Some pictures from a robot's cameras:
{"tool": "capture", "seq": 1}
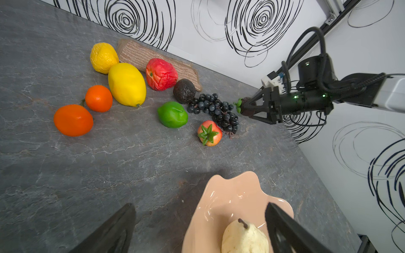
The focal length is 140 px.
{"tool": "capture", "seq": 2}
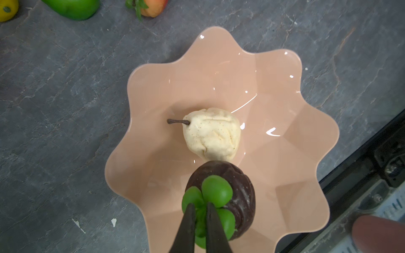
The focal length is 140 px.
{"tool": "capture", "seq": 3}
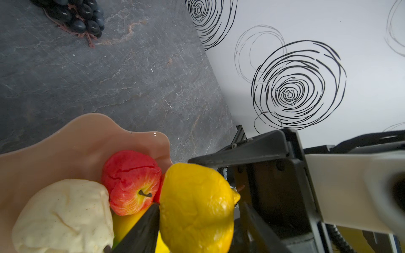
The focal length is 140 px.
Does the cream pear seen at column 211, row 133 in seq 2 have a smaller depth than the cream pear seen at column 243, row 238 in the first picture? Yes.
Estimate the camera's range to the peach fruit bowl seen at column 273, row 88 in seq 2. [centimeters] 18.6
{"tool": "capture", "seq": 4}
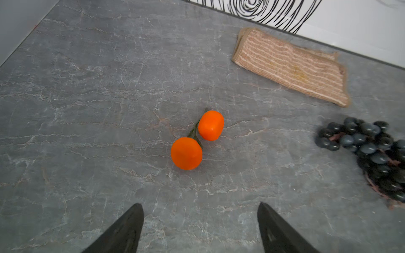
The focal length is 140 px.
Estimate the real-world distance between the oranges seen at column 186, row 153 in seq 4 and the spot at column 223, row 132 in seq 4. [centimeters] 8.3
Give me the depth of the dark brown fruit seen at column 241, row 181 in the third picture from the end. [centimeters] 10.9
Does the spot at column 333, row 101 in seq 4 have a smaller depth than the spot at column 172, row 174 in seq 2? No.
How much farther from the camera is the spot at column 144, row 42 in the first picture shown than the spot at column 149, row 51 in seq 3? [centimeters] 16.0
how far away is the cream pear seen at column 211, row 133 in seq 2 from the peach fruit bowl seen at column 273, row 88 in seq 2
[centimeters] 10.9
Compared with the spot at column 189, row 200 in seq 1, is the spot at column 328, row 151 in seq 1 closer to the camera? No.
